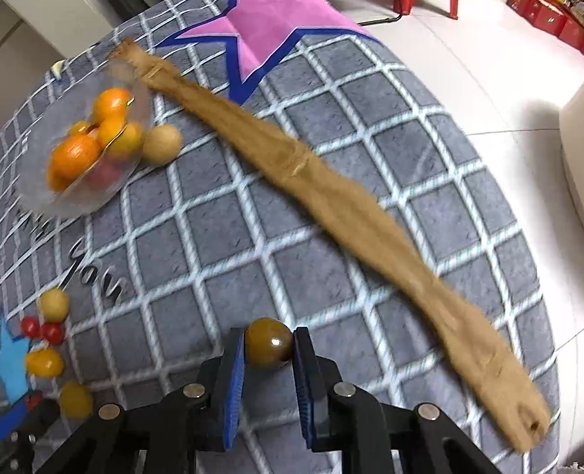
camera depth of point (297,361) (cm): 9.6
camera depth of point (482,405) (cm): 10.5
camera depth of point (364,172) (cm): 15.0
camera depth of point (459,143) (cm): 14.3
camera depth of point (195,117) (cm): 17.8
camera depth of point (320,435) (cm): 6.0
